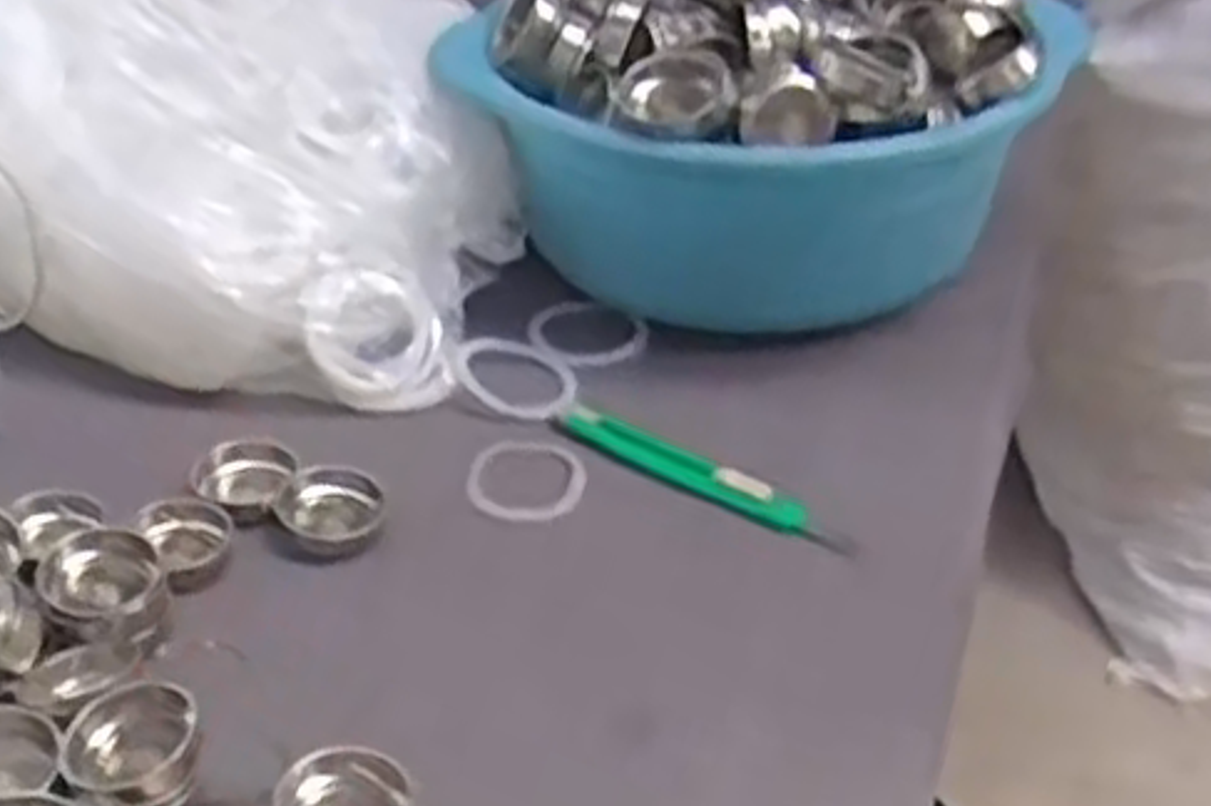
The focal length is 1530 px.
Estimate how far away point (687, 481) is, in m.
0.64
